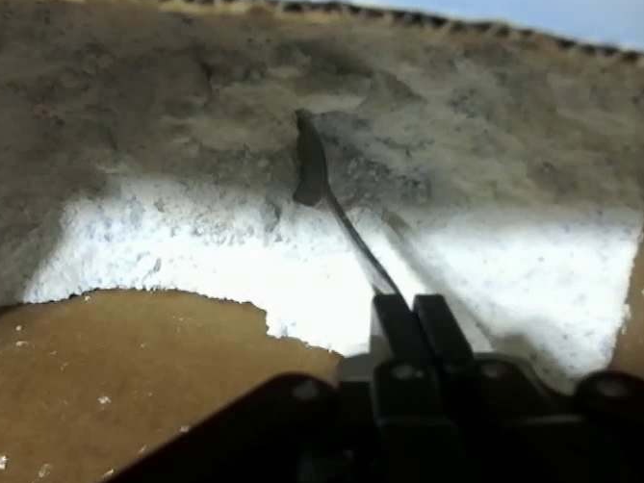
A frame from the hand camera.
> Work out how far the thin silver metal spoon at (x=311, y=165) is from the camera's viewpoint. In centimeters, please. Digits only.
28.2
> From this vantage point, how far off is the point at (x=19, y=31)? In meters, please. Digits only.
0.262
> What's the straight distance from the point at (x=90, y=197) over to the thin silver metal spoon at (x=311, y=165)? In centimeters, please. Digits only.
9.8
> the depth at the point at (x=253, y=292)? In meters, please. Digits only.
0.307
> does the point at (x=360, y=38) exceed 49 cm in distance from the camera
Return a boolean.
false
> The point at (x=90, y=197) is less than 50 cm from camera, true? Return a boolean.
true
